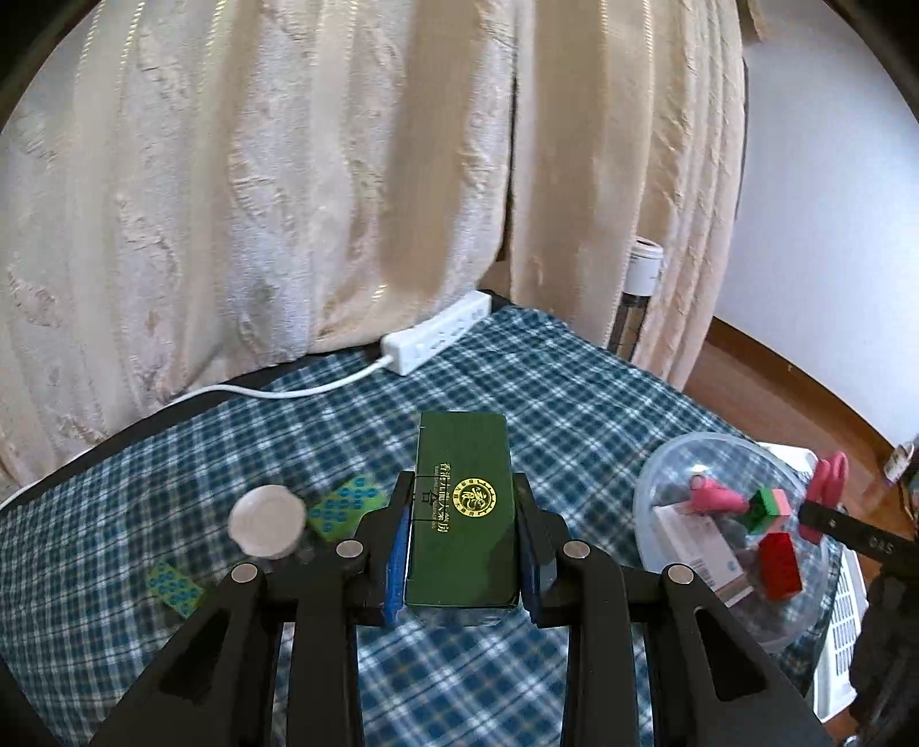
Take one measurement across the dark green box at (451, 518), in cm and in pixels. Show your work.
Physical span: about 2.9 cm
Edge pixels: (412, 518), (514, 518)
Span in pixels = 514 - 412 = 102 px
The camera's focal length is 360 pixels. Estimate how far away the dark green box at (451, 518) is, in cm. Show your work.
Depth = focal length * physical span / span in pixels = 360 * 2.9 / 102 = 10.2 cm
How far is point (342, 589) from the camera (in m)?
0.063
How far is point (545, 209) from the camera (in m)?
0.530
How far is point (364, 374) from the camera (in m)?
0.379
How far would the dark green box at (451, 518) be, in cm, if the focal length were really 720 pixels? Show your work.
Depth = focal length * physical span / span in pixels = 720 * 2.9 / 102 = 20.5 cm
